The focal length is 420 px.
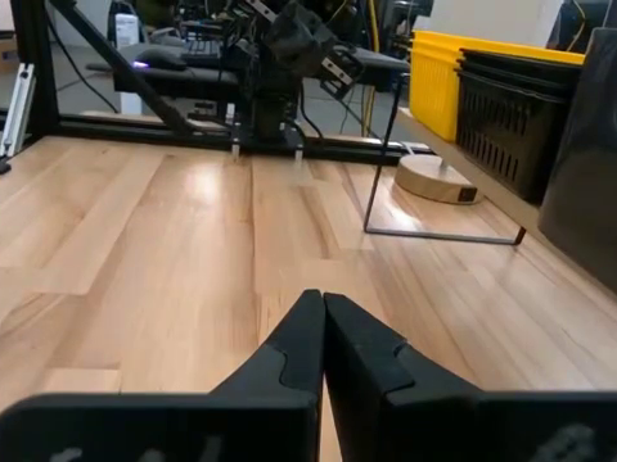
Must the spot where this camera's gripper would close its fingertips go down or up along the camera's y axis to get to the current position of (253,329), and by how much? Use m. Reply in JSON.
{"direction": "down", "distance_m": 0.058}

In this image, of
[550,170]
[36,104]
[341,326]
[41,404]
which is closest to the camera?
[41,404]

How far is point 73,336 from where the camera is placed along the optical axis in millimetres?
291

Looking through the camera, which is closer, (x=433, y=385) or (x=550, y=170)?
(x=433, y=385)

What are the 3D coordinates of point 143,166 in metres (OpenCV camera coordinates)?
(-0.240, -0.094, 0.595)

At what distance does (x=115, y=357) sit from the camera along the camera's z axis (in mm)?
280

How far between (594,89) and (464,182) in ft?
1.587

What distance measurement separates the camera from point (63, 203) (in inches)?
18.22

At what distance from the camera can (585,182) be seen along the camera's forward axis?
0.177 meters

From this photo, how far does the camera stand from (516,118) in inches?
8.93

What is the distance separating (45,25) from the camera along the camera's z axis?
58.9cm

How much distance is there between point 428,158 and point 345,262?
360 millimetres

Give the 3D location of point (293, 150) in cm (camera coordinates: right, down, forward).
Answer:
(-2.6, -13.8, 71.9)

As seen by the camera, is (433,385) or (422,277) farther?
(422,277)

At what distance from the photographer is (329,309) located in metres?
0.092

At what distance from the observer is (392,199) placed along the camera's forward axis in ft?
2.036

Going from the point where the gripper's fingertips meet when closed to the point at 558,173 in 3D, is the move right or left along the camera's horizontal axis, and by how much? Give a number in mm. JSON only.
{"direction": "right", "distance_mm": 107}

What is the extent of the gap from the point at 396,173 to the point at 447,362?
405mm

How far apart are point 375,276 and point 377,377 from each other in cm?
36.7

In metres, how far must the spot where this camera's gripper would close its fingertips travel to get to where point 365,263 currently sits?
0.339

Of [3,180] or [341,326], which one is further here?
[3,180]

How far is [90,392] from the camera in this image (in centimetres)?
25.3

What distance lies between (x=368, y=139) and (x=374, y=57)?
1.354 feet

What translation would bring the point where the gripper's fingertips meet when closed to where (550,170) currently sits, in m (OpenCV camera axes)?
(0.117, -0.050, 0.106)

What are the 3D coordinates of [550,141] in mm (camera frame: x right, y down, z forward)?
(118, -44, 209)

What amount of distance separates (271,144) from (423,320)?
43.5 cm

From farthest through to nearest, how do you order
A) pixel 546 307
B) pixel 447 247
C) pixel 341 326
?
pixel 447 247 → pixel 546 307 → pixel 341 326
